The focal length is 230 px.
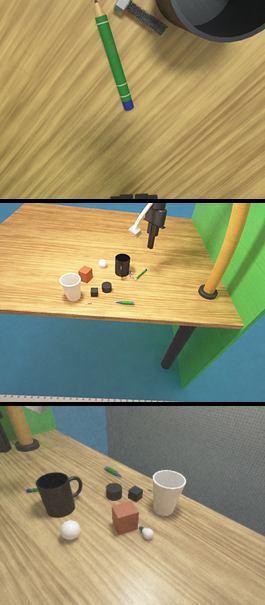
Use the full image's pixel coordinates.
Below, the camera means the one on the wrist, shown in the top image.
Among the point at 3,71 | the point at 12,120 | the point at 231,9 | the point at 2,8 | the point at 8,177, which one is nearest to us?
the point at 231,9

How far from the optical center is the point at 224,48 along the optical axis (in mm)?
226

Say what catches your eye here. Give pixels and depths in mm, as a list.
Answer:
- bolt (139, 13): 201 mm
- marker (113, 56): 218 mm

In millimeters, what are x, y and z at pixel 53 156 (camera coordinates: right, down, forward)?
(-97, 70, 276)

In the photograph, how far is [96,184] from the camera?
29.3cm

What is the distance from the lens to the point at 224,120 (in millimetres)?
257

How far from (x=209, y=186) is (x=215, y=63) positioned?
0.164 meters

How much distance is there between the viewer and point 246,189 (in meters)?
0.296

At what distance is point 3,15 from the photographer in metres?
0.215

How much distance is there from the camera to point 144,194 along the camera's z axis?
0.123 m

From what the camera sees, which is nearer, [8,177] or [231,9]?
[231,9]

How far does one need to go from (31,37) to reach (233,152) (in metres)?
0.261

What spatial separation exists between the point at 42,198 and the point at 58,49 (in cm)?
20.5

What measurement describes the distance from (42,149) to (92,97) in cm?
9.4

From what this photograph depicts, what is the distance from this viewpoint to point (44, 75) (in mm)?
237

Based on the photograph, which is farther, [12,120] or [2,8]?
[12,120]

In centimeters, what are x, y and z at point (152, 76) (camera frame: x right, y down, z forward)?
(2.1, -2.4, 23.7)

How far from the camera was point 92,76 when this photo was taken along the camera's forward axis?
237 mm
